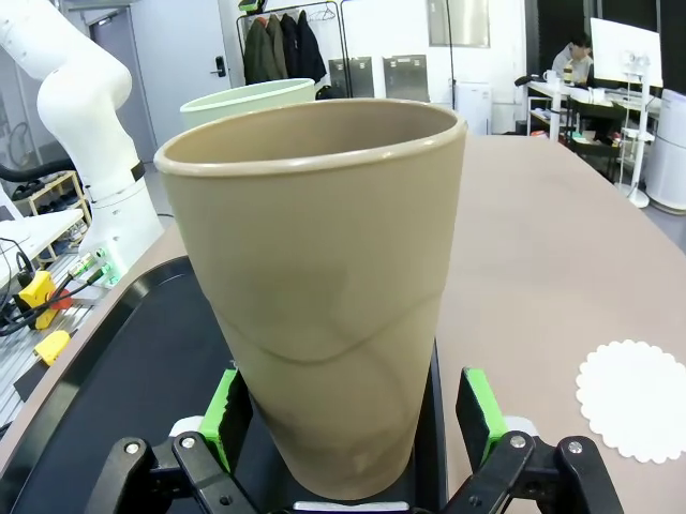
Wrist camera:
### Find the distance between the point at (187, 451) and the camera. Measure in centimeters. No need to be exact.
9 centimeters or so.

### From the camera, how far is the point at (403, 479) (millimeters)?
It's 168 millimeters away.

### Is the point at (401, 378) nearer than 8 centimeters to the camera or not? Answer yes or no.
No.

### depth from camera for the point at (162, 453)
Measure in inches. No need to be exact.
Looks like 4 inches.

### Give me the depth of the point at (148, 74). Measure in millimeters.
I'd estimate 3319 millimeters.

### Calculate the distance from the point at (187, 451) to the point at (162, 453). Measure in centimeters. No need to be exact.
My estimate is 1 centimeter.

